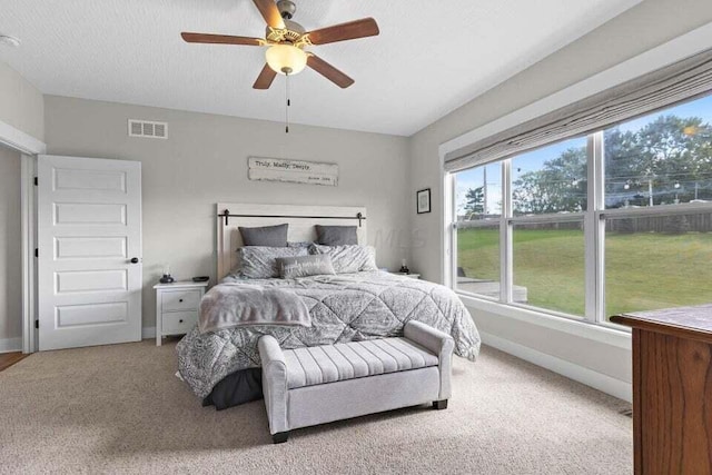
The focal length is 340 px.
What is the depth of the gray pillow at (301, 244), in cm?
405.7
